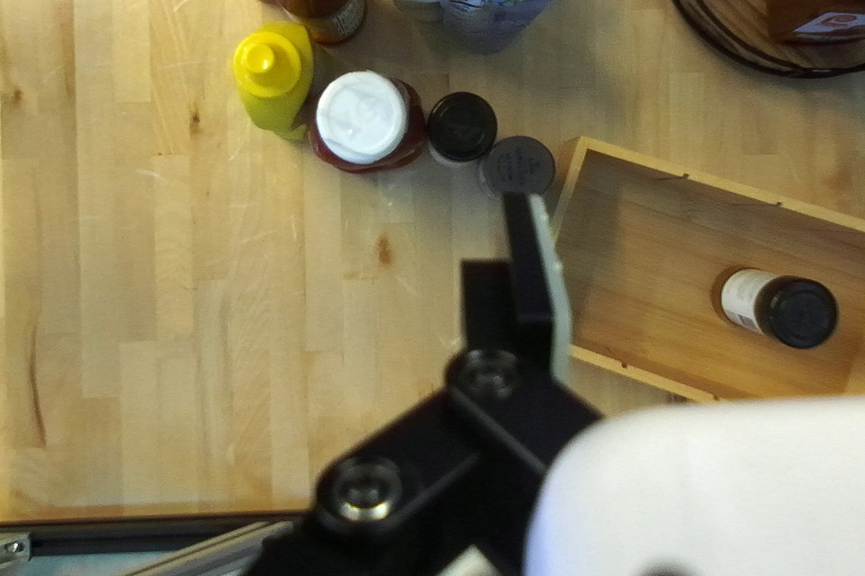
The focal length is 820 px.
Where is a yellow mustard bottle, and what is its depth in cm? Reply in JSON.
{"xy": [275, 63], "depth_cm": 47.9}
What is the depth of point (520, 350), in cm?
12.1
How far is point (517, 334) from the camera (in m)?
0.122
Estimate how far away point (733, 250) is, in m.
0.624
